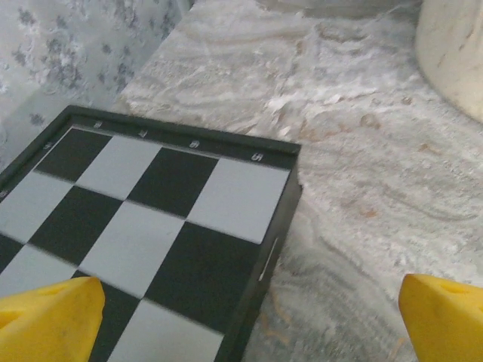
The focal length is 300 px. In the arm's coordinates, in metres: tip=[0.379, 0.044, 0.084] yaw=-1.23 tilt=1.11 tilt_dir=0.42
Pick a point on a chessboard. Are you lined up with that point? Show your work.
Chessboard: at (152, 219)
Spot straight below the gripper: (271, 335)
Offset right in the image ≈ -0.054 m
Offset up in the image ≈ 0.047 m
Image right, in the arm's axes = (cos(yaw), sin(yaw)) = (cos(-1.23), sin(-1.23)) = (0.334, -0.942)
Image up, in the arm's axes = (-sin(yaw), cos(yaw)) = (0.942, 0.334)
Move = offset right × image right + offset up × image up = -0.054 × (0.334, -0.942) + 0.047 × (0.942, 0.334) = (0.026, 0.067) m
New position = tip + move = (0.379, 0.044) + (0.026, 0.067) = (0.405, 0.111) m
Distance to move = √(0.026² + 0.067²) = 0.072 m
Lined up (within 0.02 m)? 0.072 ≥ 0.02, so no
